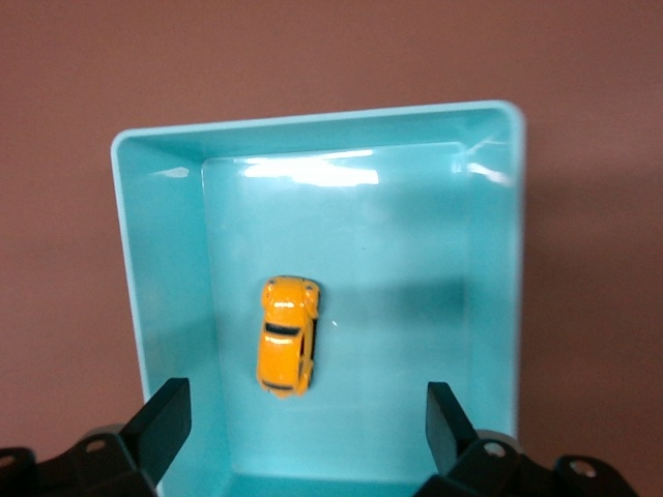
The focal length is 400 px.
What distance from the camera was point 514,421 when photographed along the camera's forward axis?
0.26m

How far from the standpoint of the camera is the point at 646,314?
1.030 feet

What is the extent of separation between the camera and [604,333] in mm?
320

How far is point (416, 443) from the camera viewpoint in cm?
35.7

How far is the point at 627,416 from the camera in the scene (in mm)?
329

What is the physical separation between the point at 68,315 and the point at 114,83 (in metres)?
0.22

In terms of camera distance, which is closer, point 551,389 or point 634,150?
point 634,150

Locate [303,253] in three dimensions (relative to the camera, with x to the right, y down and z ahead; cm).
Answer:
(-2.7, 0.0, 34.2)

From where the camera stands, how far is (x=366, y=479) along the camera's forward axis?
0.37 m

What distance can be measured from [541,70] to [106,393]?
0.47 metres

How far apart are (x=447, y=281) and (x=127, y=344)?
298mm

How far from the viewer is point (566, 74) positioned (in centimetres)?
29.4

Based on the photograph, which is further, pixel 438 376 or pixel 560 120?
pixel 438 376

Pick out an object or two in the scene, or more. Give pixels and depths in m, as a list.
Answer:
- bin (156, 290): 0.281 m
- car (287, 333): 0.322 m

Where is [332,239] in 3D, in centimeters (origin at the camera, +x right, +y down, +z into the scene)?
(-0.2, -1.1, 33.7)

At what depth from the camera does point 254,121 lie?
0.23 meters

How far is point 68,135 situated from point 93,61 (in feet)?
0.22

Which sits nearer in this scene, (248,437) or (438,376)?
(438,376)
